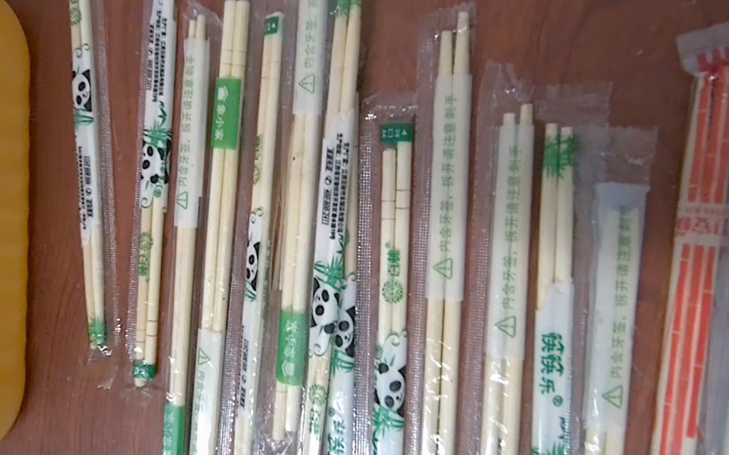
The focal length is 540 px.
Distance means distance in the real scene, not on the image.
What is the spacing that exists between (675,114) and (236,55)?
15.4 cm

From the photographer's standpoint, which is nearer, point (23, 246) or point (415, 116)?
point (415, 116)

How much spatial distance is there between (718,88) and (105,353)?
250 millimetres

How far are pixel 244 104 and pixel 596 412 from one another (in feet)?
0.529

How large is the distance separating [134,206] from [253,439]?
0.352 ft

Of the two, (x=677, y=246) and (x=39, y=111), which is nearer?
(x=677, y=246)

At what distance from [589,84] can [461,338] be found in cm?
8.8

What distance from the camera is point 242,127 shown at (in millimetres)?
215

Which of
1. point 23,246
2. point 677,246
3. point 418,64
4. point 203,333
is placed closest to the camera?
point 677,246

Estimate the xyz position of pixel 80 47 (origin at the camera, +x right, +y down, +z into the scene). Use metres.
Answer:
(-0.131, -0.077, 0.233)

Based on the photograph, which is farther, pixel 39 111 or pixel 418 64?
pixel 39 111

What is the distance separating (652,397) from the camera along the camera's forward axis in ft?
0.604

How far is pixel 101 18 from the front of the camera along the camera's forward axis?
0.759 feet

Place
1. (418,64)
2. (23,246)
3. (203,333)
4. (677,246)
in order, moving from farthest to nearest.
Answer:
(23,246) > (203,333) > (418,64) > (677,246)

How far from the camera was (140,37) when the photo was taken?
227mm

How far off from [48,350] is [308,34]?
0.187m

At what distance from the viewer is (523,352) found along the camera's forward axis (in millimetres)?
192

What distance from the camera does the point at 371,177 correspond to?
20.4 centimetres

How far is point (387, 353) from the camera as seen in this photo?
0.200 m

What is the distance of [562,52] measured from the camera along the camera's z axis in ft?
0.614

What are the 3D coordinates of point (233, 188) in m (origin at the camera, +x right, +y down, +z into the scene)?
(-0.055, -0.015, 0.217)

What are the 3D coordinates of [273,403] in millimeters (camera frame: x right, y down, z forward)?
(-38, 66, 214)

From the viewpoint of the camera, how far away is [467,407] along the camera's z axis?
19.5cm
